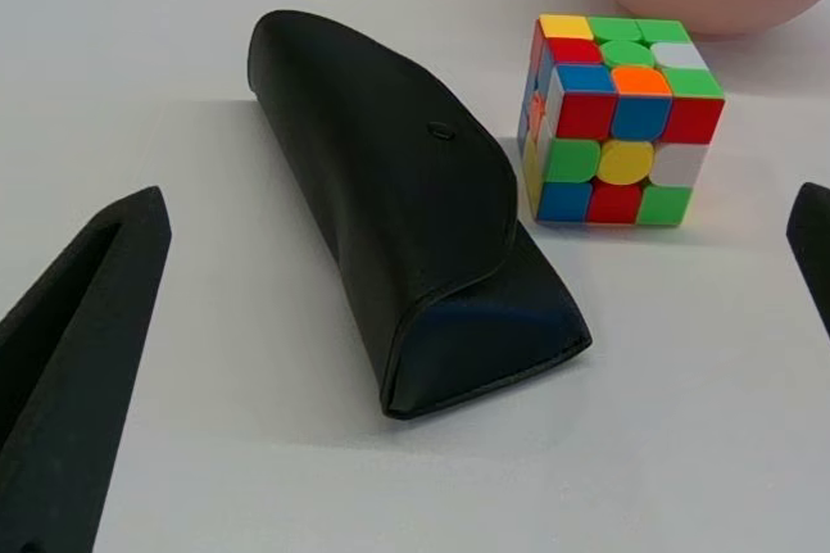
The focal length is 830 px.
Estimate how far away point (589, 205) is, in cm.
29.4
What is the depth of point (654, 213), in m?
0.297
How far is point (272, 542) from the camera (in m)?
0.202
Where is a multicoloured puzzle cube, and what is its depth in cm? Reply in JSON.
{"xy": [624, 95], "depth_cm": 26.3}
